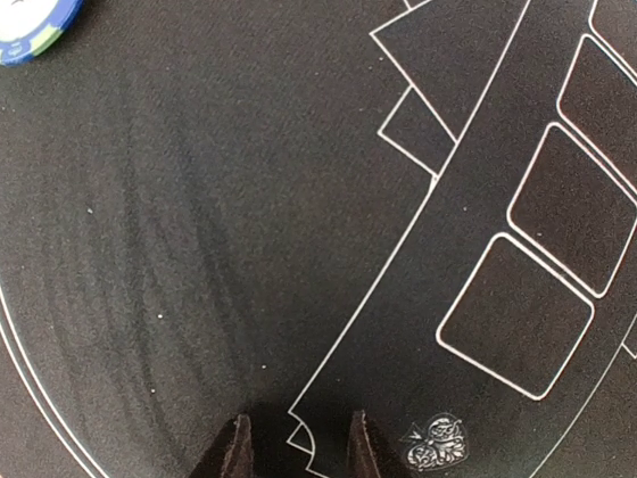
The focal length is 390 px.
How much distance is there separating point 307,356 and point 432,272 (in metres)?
0.037

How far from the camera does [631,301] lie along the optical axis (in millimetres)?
97

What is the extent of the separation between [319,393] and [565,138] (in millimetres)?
96

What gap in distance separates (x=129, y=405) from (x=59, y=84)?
0.293ft

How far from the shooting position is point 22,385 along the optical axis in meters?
0.089

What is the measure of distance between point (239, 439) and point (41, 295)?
0.216ft

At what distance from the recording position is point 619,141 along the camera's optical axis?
9.2 centimetres

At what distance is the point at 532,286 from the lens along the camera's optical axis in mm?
94

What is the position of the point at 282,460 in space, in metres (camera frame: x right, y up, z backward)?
(-0.009, -0.061, -0.095)

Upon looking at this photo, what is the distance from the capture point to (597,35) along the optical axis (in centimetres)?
8.9

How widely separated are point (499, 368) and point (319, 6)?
0.347 feet

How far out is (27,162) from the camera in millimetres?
84

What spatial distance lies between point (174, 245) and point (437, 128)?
69 millimetres

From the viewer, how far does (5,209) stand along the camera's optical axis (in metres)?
0.084

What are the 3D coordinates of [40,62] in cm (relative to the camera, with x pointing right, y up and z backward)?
(-7.7, 5.0, -8.1)

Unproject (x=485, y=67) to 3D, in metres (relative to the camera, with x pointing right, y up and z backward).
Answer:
(0.044, 0.044, -0.088)

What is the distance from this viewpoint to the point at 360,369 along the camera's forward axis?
0.093 m

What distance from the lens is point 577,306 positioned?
0.096 metres
